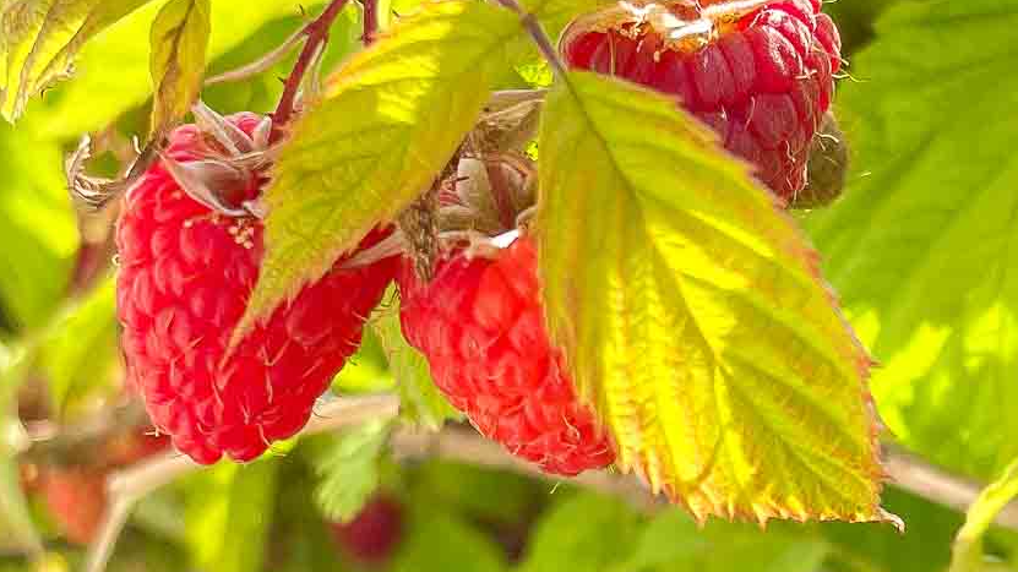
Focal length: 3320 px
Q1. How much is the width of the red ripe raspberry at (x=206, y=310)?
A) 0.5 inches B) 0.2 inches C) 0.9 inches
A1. C

